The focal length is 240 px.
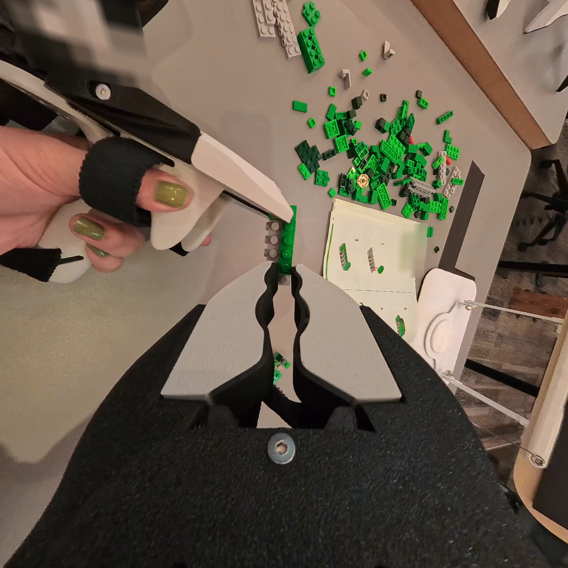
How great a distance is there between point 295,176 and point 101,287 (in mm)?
217

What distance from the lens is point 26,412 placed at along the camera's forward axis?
0.196 metres

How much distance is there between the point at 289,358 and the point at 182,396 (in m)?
0.251

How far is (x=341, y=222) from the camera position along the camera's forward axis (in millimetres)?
300

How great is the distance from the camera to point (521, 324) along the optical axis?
7.104 feet

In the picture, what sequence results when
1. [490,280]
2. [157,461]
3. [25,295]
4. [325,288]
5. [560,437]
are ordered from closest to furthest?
1. [157,461]
2. [325,288]
3. [25,295]
4. [560,437]
5. [490,280]

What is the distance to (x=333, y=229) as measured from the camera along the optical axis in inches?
11.65

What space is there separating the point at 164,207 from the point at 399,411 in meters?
0.121

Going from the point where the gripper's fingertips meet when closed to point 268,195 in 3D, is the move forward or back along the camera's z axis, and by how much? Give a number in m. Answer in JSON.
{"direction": "back", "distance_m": 0.024}

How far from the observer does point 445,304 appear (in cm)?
42.6

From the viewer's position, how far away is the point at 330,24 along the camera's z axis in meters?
0.251

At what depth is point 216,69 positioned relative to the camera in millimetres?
214

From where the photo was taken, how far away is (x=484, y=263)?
18.38 inches

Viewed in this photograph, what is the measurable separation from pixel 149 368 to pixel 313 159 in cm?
26.4

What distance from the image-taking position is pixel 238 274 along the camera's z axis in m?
0.256

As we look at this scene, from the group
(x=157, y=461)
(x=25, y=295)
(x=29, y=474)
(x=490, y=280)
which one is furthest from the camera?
(x=490, y=280)

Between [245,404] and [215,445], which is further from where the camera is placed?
[245,404]

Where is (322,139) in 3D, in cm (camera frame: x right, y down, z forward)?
(4.4, -16.4, 27.1)

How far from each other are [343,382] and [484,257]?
0.550 m

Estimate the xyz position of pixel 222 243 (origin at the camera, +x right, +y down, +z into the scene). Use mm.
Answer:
(-63, -41, 242)

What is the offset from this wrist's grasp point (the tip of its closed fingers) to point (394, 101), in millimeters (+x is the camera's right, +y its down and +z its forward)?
(142, -224, 162)

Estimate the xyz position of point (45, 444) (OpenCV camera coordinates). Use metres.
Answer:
(-0.206, 0.138, 0.205)

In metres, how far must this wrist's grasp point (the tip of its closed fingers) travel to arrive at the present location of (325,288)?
0.044

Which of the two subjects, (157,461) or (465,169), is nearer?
(157,461)

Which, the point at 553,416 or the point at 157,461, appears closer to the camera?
the point at 157,461

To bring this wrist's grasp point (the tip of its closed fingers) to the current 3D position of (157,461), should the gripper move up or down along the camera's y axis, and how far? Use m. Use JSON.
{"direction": "down", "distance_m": 0.045}

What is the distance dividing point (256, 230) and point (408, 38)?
0.312 m
